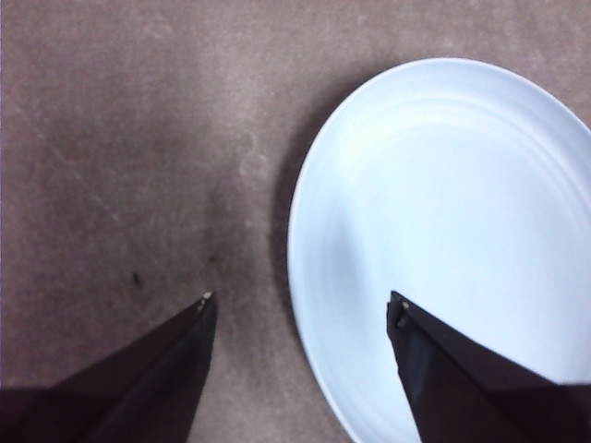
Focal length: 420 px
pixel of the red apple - No red apple in view
